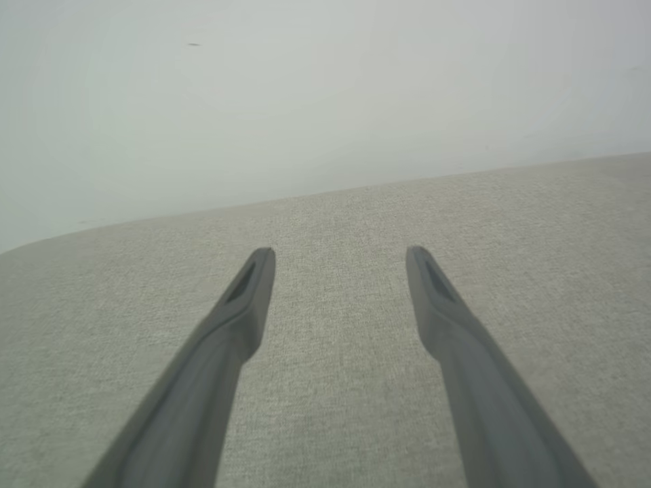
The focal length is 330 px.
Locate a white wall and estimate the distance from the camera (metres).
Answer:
(260,102), 0.472 metres

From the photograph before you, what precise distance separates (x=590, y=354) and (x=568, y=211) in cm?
15.5

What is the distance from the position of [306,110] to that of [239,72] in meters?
0.102

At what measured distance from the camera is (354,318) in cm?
20.4

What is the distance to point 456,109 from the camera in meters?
0.480

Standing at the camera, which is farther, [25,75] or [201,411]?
[25,75]

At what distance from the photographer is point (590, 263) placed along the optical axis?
20.9cm

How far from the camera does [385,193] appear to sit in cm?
35.4

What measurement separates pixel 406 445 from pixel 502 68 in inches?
20.03

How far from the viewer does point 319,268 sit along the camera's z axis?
25.2 cm

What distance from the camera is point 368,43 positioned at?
431mm

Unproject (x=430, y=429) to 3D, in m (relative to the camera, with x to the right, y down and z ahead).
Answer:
(0.047, 0.083, 0.146)

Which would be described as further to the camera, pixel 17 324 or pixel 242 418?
pixel 17 324

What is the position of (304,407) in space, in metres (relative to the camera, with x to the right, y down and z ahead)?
(-0.010, 0.079, 0.165)

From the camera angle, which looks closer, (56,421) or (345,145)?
(56,421)

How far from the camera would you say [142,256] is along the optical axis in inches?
12.26

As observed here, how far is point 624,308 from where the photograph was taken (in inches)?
6.93

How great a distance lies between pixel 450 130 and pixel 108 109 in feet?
1.639
